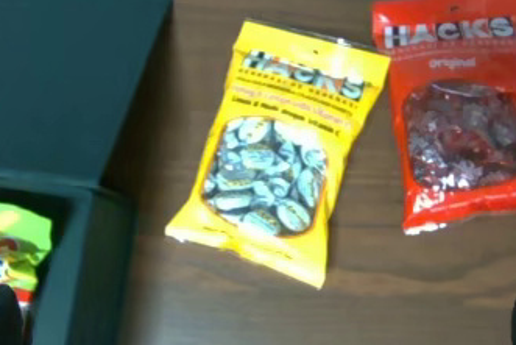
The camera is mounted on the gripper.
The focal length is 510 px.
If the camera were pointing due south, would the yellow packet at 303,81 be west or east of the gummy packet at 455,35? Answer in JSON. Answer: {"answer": "east"}
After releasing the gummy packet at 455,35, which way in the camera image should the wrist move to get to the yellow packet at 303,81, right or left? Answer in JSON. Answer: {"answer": "left"}
